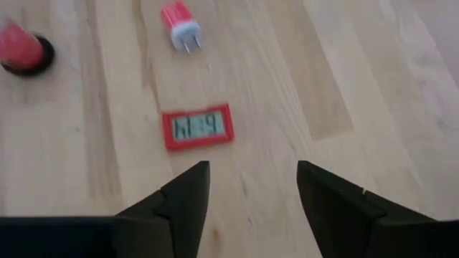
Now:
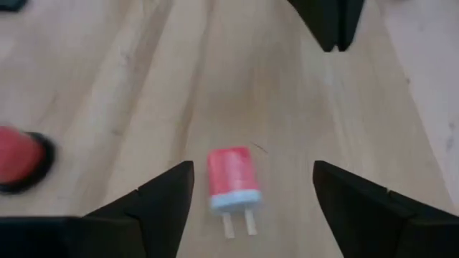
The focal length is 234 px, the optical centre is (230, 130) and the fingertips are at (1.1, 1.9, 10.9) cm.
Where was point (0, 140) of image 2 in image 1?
[12, 33]
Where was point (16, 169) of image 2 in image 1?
[27, 58]
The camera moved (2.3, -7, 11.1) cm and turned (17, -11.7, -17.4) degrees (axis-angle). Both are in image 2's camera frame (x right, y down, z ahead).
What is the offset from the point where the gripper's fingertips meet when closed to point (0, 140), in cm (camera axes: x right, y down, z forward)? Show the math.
Match in image 1: (12, 33)
Lens distortion: small
With the camera's turn undone = (12, 33) rotated by (-17, 11.7, 17.4) degrees = (122, 73)
Shift in x = 122 − 0 = 122 px
Pixels from centre = 122 − 230 = -108 px
Depth = (focal length × move right − pixels from centre × move ahead) / shift = (234 × 2.3 − (-108) × 11.1) / 122 = (538.2 − (-1198.8)) / 122 = 1737 / 122 = 14.2 cm
Right of the camera ≈ -14.1 cm
Down from the camera ≈ 0.7 cm
Offset = (right, down, depth) − fingertips = (-14.1, 0.7, 14.2) − (1.1, 1.9, 10.9) = (-15.2, -1.2, 3.3) cm
Between the fingers? no
